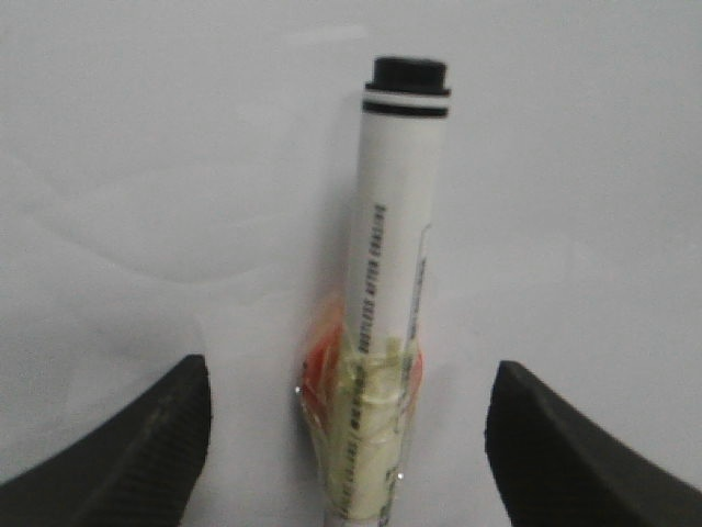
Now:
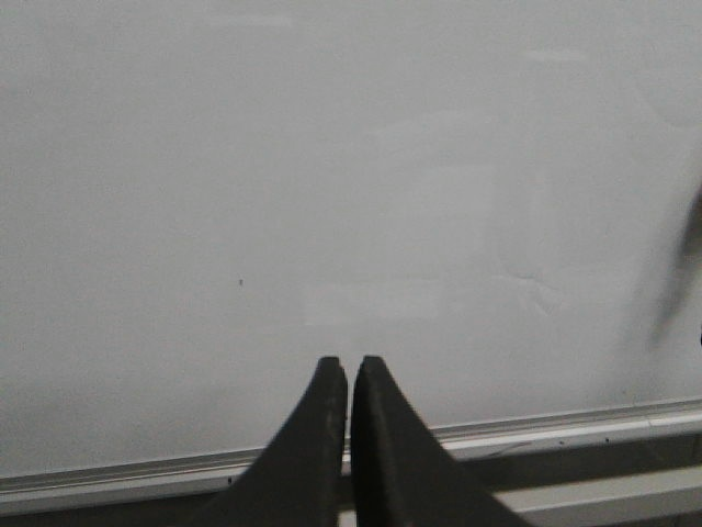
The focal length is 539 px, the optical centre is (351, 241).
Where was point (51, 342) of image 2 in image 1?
out of view
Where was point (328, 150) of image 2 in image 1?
out of view
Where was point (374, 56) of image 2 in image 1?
out of view
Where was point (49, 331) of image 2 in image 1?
out of view
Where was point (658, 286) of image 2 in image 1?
out of view
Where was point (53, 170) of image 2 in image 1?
out of view
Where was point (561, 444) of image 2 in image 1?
out of view
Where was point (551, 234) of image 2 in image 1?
out of view
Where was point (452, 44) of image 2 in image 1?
out of view
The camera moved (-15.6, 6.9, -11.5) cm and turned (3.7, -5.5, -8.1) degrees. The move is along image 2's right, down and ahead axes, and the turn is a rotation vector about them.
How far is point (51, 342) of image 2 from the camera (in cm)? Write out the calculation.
Same point in image 1: out of view, so can't triangulate
Estimated depth ≈ 21.8 cm
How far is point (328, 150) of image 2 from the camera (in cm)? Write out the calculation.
Same point in image 1: out of view, so can't triangulate
Estimated depth ≈ 21.0 cm
